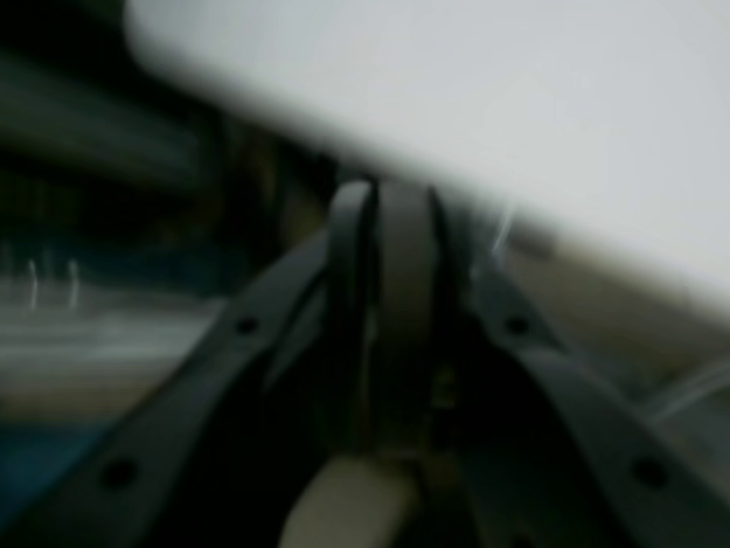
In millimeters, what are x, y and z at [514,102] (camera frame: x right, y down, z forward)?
(66, -76, 275)

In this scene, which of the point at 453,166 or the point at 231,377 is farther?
the point at 453,166

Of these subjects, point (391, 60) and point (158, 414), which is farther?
point (391, 60)

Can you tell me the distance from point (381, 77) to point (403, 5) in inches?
1.48

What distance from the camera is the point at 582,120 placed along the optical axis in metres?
0.26

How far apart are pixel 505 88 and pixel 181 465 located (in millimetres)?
251

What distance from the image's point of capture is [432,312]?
93mm

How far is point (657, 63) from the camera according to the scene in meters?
0.25

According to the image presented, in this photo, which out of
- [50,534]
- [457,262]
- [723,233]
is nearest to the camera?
[50,534]

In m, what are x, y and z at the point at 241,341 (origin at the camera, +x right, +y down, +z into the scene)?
(-0.016, 0.009, 0.082)

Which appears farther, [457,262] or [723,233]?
[723,233]

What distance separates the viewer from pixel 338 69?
32.5cm

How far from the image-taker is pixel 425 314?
0.305 ft

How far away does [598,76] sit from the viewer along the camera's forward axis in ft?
0.85

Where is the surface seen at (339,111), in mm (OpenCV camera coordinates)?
(-13, -82, 321)

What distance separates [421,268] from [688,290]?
178 mm

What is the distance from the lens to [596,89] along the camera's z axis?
259 mm

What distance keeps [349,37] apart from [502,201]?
0.12m

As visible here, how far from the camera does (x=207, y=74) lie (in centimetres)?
37.1

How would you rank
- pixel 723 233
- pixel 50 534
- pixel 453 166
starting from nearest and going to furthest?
pixel 50 534 → pixel 723 233 → pixel 453 166

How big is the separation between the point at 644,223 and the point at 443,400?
180 millimetres

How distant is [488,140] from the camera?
0.28 meters

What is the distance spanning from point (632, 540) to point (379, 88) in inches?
11.08
